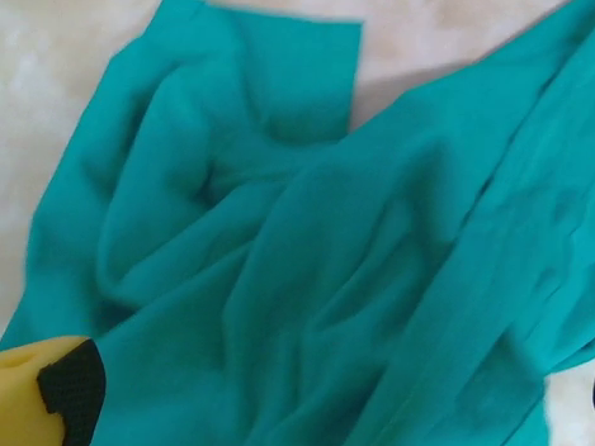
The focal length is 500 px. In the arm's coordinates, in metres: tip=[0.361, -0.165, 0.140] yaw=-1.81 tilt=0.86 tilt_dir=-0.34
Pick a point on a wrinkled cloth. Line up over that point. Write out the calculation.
Wrinkled cloth: at (366, 257)
Spot straight below the gripper: (324, 377)
Offset right in the image ≈ 0.013 m
Offset up in the image ≈ 0.038 m
Image right, in the arm's axes = (cos(yaw), sin(yaw)) = (cos(-1.81), sin(-1.81)) = (-0.237, -0.972)
Image up, in the arm's axes = (-sin(yaw), cos(yaw)) = (0.972, -0.237)
Move = offset right * image right + offset up * image up = 0.013 * (-0.237, -0.972) + 0.038 * (0.972, -0.237) = (0.034, -0.022) m
Goal = tip + move = (0.361, -0.165) + (0.034, -0.022) = (0.395, -0.187) m
Length of the move = sqrt(0.034^2 + (-0.022)^2) = 0.040 m
Lined up before the move (within 0.02 m)? 0.040 >= 0.02, so no
